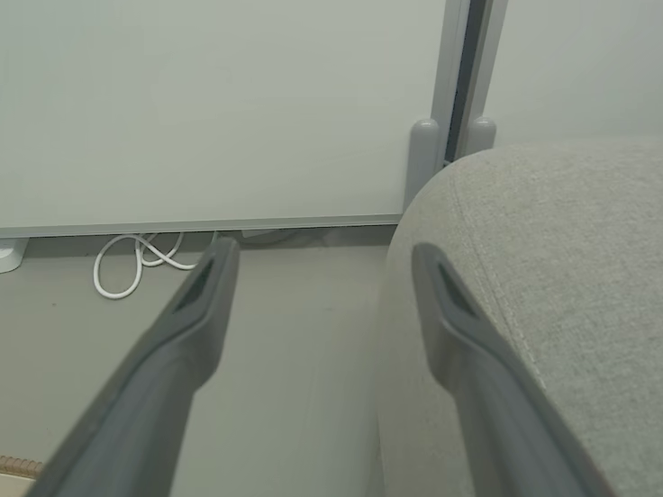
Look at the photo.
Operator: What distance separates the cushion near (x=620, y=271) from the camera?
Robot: I'd estimate 20 cm.
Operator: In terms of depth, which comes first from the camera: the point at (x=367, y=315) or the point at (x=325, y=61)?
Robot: The point at (x=325, y=61).
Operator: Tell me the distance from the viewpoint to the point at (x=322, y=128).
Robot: Somewhere near 61 cm.
